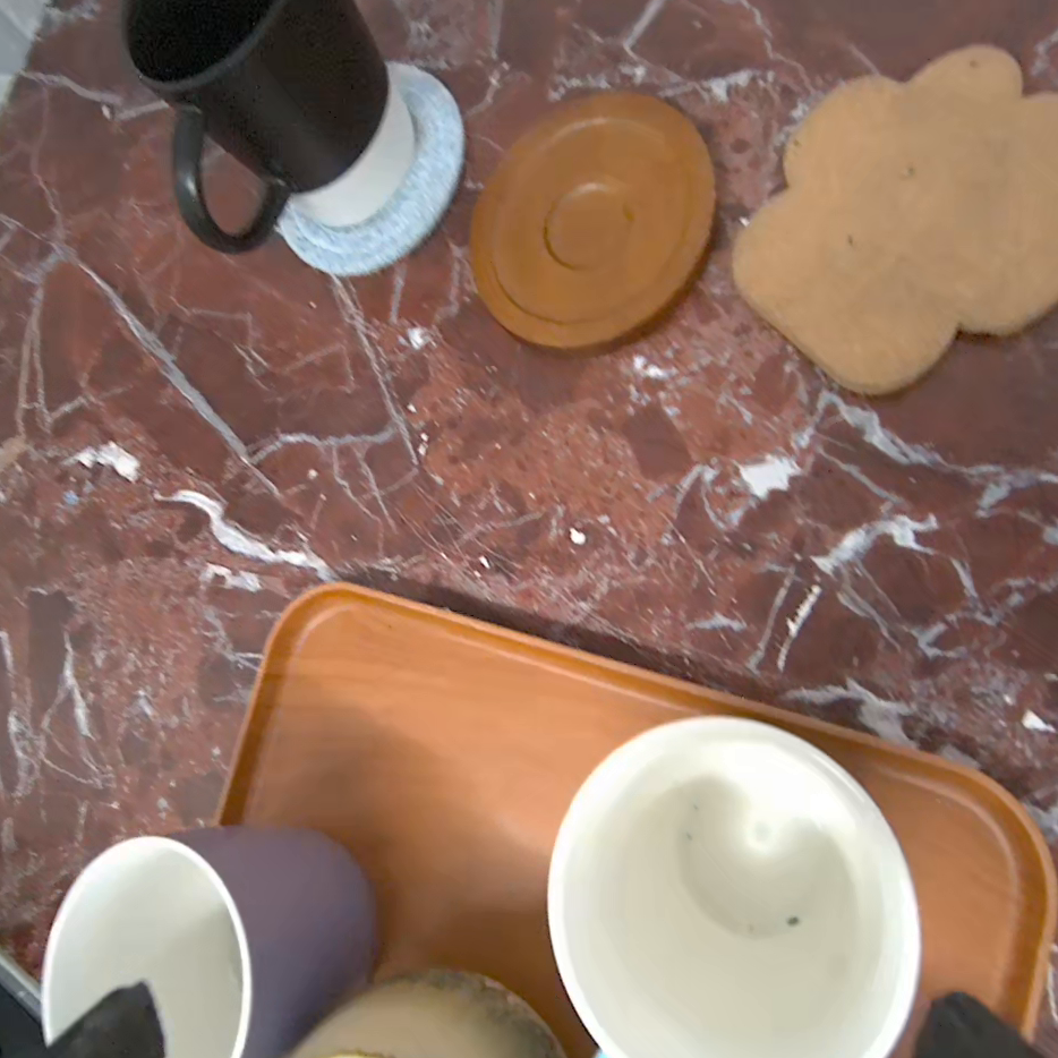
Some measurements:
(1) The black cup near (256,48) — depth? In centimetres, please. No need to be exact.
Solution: The black cup near (256,48) sits about 28cm away.
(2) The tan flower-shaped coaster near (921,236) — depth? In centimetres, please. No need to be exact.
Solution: The tan flower-shaped coaster near (921,236) sits about 28cm away.
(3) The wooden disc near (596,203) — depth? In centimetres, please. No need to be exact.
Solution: The wooden disc near (596,203) sits about 33cm away.
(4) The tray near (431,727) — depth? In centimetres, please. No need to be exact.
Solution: The tray near (431,727) sits about 32cm away.
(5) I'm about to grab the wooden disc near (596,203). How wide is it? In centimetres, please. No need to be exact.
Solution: I'd say 11cm.
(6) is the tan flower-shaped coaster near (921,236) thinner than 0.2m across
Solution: yes
